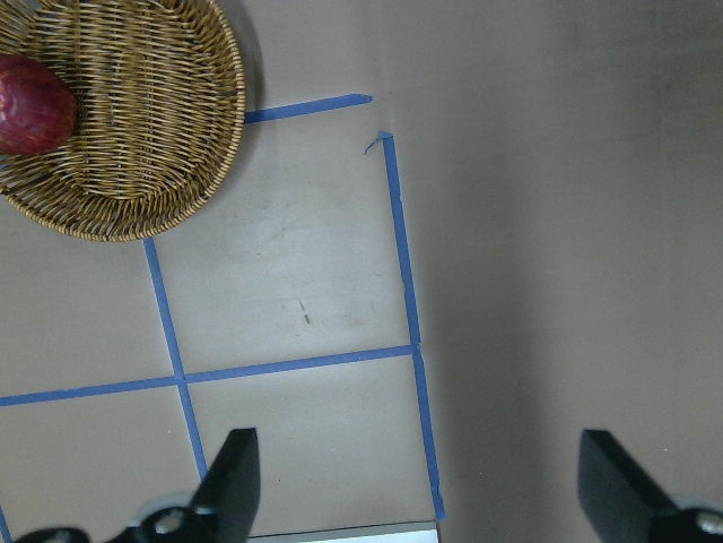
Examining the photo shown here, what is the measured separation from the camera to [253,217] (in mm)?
485

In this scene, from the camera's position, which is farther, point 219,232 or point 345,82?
point 219,232

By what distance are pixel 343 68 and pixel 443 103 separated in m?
0.092

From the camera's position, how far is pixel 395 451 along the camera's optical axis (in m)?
0.528

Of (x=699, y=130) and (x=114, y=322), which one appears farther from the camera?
(x=114, y=322)

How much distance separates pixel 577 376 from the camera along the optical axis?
19.83 inches

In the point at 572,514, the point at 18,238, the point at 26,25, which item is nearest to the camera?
the point at 26,25

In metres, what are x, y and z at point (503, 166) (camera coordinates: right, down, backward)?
(0.122, -0.092, -0.467)

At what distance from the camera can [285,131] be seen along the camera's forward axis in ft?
1.536

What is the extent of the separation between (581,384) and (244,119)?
0.402 metres

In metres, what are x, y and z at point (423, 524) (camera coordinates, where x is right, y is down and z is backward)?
(0.059, 0.264, -0.542)

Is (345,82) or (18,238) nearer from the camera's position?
(345,82)

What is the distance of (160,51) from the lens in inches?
17.85

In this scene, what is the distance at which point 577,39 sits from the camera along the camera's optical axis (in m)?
0.444

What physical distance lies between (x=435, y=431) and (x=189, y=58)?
416mm

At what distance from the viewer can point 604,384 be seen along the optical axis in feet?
1.654

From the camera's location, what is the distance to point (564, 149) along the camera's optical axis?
0.462 metres

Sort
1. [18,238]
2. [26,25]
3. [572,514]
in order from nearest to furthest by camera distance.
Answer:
1. [26,25]
2. [18,238]
3. [572,514]

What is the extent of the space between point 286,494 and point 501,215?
1.168 feet

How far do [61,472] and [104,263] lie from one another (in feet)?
0.772

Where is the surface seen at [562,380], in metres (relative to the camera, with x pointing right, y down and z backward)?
(0.189, 0.106, -0.505)

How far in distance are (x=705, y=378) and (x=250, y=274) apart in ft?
1.465

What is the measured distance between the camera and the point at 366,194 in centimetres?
47.7
